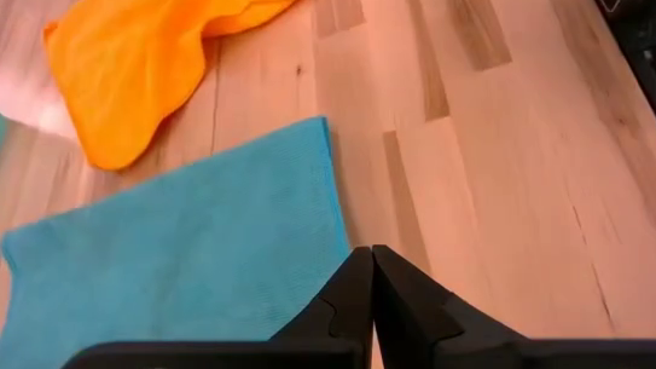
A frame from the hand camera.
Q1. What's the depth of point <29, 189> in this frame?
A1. 14.2 inches

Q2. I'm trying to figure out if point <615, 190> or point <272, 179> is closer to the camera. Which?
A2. Point <615, 190>

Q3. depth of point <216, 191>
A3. 11.0 inches

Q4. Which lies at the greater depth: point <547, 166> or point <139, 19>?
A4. Point <139, 19>

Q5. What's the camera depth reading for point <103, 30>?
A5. 16.1 inches

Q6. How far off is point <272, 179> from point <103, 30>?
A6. 11.3 inches

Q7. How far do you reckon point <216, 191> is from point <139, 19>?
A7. 8.9 inches

